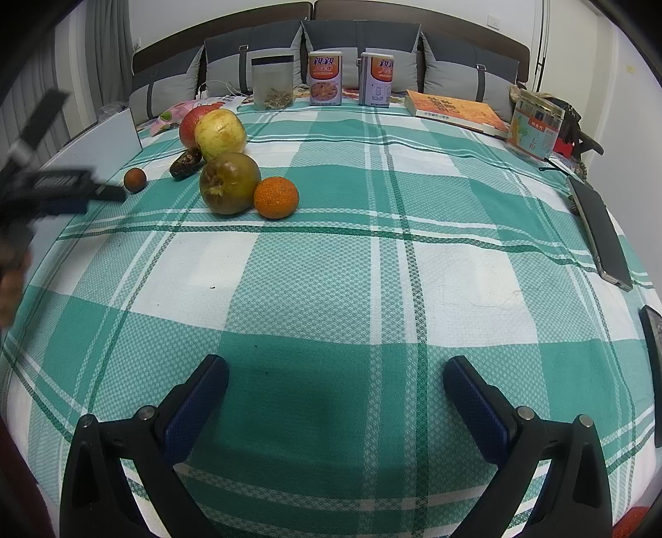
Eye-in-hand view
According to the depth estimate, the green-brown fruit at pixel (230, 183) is 15.6 centimeters from the camera.
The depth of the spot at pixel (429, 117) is 36.9 centimeters.
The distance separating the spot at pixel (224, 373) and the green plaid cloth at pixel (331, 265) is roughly 8.4 centimeters.
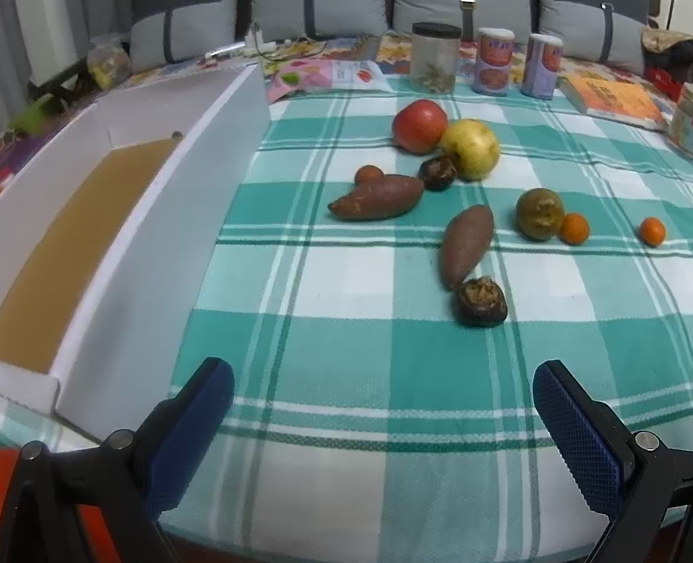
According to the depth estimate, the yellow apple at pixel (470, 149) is 34.3 centimeters from the camera.
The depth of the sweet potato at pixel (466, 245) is 27.7 centimeters.
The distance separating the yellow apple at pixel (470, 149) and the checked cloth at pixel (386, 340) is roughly 21.9 centimeters.
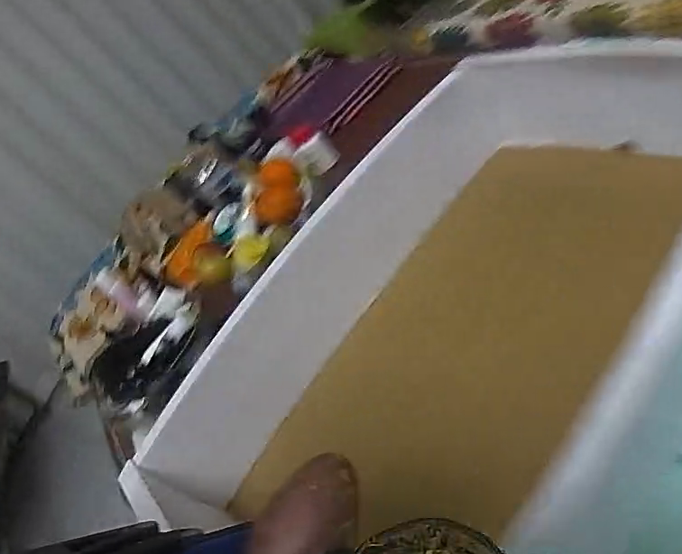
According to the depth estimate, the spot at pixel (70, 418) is 238.3 centimeters from the camera.
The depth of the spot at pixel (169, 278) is 101.1 centimeters.
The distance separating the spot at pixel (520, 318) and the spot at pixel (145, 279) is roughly 82.3 centimeters.
